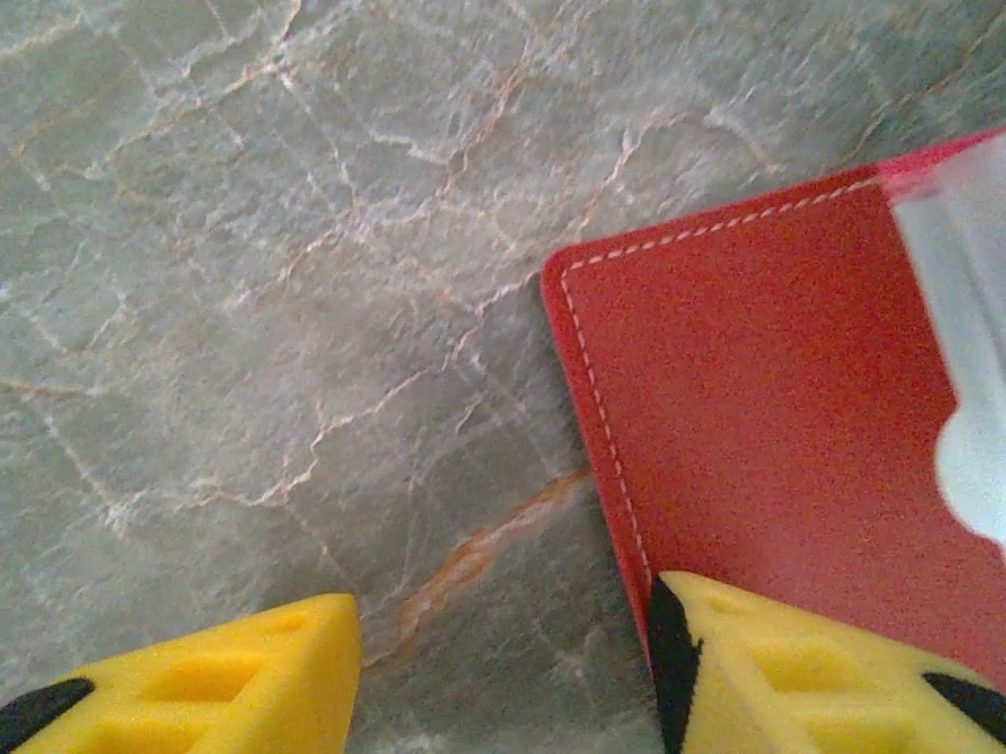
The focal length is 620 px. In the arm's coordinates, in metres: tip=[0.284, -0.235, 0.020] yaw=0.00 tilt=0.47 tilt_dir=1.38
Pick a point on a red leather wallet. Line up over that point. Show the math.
Red leather wallet: pixel (756, 373)
Spot straight below the gripper: (498, 587)
Gap right in the image ≈ 0.043 m
Gap up in the image ≈ 0.035 m
Image right, in the arm's axes = (cos(yaw), sin(yaw)) = (cos(0.00), sin(0.00)) = (1.000, 0.000)
Image up, in the arm's axes = (-sin(yaw), cos(yaw)) = (0.000, 1.000)
Move = gap right * image right + gap up * image up = 0.043 * (1.000, 0.000) + 0.035 * (0.000, 1.000) = (0.043, 0.035) m
New position = tip + move = (0.284, -0.235) + (0.043, 0.035) = (0.327, -0.200) m
Distance to move = sqrt(0.043^2 + 0.035^2) = 0.055 m
Lined up before moving (within 0.02 m)? 0.055 >= 0.02, so no
